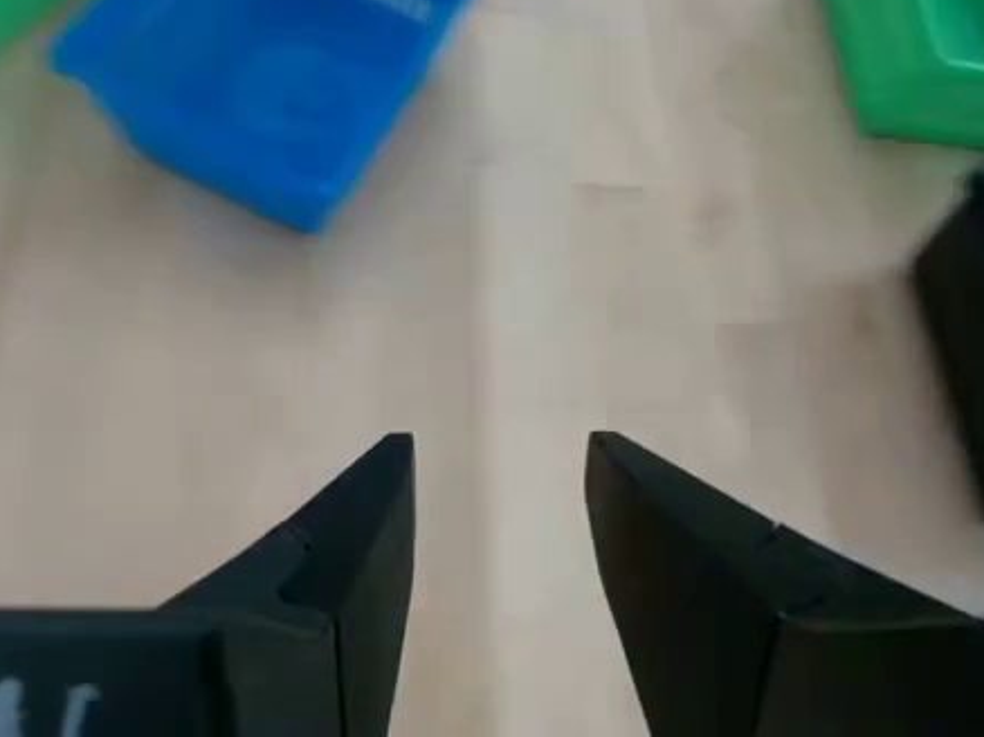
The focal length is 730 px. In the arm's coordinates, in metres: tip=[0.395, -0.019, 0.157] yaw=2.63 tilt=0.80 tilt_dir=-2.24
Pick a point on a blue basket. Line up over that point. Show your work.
Blue basket: pixel (254, 43)
Spot straight below the gripper: (391, 583)
Offset right in the picture ≈ -0.068 m
Offset up in the picture ≈ 0.230 m
Picture right, in the arm's axes = (cos(yaw), sin(yaw)) = (cos(2.63), sin(2.63)) = (-0.872, 0.490)
Picture up, in the arm's axes = (-sin(yaw), cos(yaw)) = (-0.490, -0.872)
Move = offset right · picture right + offset up · picture up = -0.068 · (-0.872, 0.490) + 0.230 · (-0.490, -0.872) = (-0.053, -0.234) m
New position = tip + move = (0.395, -0.019) + (-0.053, -0.234) = (0.342, -0.253) m
Distance to move = √((-0.053)² + (-0.234)²) = 0.240 m
Lined up to begin with (within 0.02 m)? 0.240 ≥ 0.02, so no
